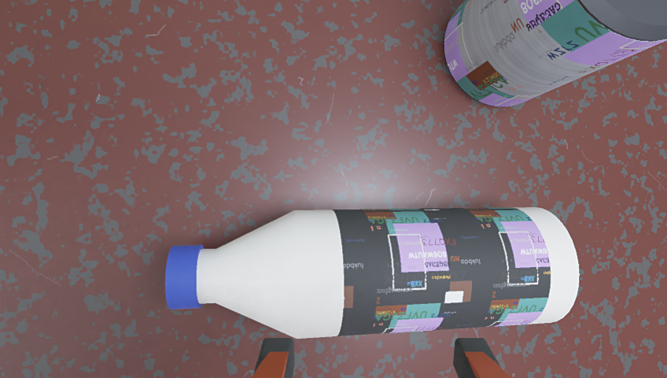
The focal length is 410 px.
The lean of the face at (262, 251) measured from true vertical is 49 degrees.
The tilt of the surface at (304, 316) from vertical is 62 degrees.
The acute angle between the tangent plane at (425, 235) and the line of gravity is 54 degrees.
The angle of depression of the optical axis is 80 degrees.
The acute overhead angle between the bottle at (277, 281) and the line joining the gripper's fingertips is 1 degree.
